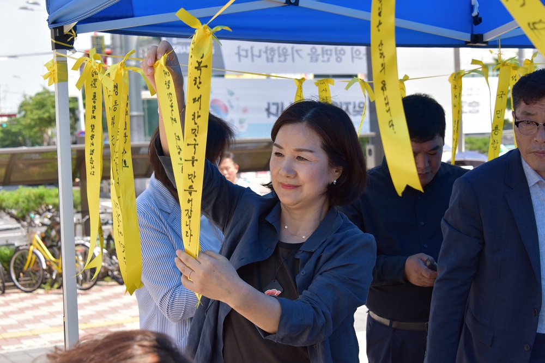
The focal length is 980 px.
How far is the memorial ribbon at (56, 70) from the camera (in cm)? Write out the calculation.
Edge pixels: (54, 58), (54, 83)
Physical size ≈ 7.0 cm
Size in pixels = 83 − 58 = 25 px
Distance = focal length × physical size / size in pixels = 980 × 7.0 / 25 = 274.4 cm
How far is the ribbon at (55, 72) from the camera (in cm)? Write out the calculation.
Edge pixels: (53, 58), (53, 84)
Physical size ≈ 7.0 cm
Size in pixels = 84 − 58 = 26 px
Distance = focal length × physical size / size in pixels = 980 × 7.0 / 26 = 263.8 cm
